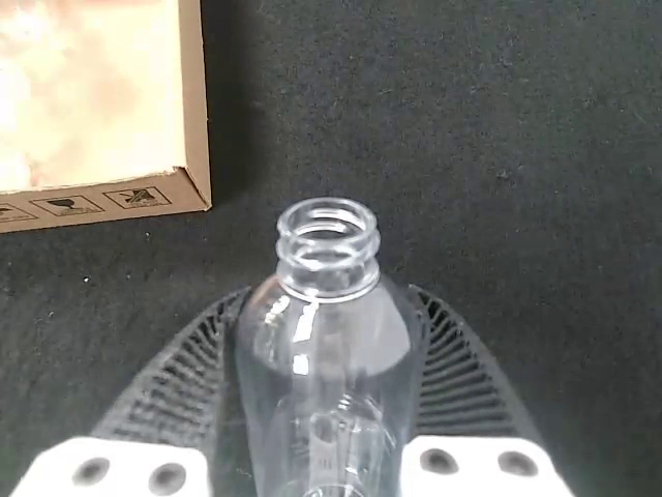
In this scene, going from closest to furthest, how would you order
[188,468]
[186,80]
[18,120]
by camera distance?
1. [188,468]
2. [186,80]
3. [18,120]

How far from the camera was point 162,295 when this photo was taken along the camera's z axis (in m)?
0.229

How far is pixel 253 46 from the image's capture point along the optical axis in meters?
0.269

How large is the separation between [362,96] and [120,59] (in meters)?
0.138

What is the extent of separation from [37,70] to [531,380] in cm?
30.7

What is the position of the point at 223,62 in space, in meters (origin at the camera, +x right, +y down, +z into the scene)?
(-0.058, -0.103, 0.266)

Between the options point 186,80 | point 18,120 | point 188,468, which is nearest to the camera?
point 188,468

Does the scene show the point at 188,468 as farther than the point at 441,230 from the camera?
No

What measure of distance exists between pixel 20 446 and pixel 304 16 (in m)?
0.264

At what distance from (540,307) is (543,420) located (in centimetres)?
5.2

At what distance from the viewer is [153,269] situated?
233mm

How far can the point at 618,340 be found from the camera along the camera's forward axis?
0.725ft

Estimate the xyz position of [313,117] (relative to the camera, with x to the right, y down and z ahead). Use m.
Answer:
(-0.006, -0.069, 0.255)

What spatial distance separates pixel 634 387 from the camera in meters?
0.215

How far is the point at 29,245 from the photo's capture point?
0.776 feet

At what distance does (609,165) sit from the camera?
0.244 metres

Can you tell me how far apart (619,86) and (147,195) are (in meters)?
0.253

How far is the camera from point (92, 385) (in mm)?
218

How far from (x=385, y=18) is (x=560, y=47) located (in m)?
0.100

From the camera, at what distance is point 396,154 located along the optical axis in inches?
9.77

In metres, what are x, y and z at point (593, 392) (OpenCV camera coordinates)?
(0.123, 0.068, 0.215)

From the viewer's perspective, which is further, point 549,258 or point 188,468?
point 549,258
